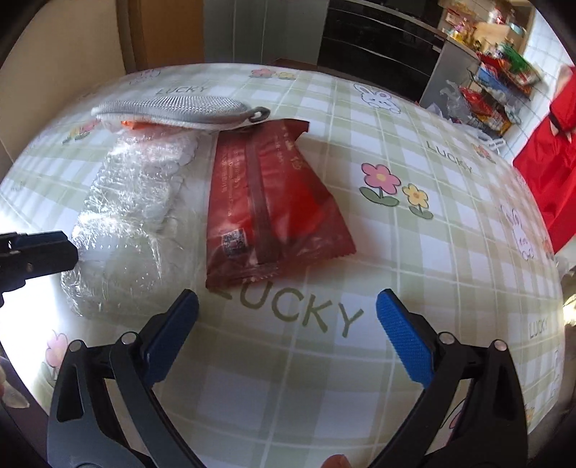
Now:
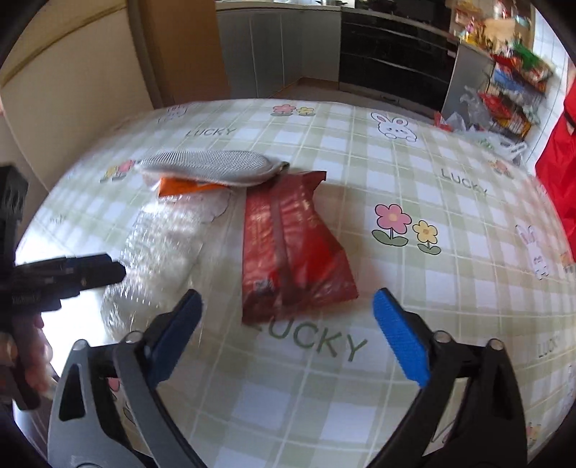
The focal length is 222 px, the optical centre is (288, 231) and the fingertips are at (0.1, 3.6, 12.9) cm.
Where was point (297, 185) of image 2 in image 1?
[278, 128]
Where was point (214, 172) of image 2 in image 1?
[180, 113]
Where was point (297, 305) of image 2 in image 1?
[277, 265]
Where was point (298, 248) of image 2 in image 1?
[278, 192]
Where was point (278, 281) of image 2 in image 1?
[252, 234]
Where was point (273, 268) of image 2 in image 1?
[246, 217]
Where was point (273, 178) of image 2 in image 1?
[248, 126]
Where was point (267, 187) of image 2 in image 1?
[242, 132]
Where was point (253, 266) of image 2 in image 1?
[222, 216]
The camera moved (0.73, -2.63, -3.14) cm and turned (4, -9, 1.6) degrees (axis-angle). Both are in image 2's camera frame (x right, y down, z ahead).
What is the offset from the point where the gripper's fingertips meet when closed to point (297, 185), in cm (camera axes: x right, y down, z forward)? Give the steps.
Same point in image 1: (278, 128)
Lens distortion: too large to triangulate
Depth by eye ≈ 18.7 cm
Right of the camera = (x - centre x) · depth / focal length = (297 - 288) · 18.7 / 222 = 0.8 cm
Down from the camera = (y - centre y) · depth / focal length = (185 - 231) · 18.7 / 222 = -3.9 cm
From the fingertips = (right, down, depth) - fingertips = (0.8, -3.9, 18.7) - (0.1, 3.6, 12.9) = (0.7, -7.5, 5.8) cm
Between the fingers? no
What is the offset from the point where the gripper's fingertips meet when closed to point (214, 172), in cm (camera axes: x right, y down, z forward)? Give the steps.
Same point in image 1: (180, 113)
Lens distortion: too large to triangulate
Depth by eye ≈ 18.3 cm
Right of the camera ≈ -6.5 cm
Down from the camera ≈ -5.1 cm
From the fingertips = (right, down, depth) - fingertips = (-6.5, -5.1, 18.3) - (0.1, 3.6, 12.9) = (-6.6, -8.7, 5.4) cm
Between the fingers? no
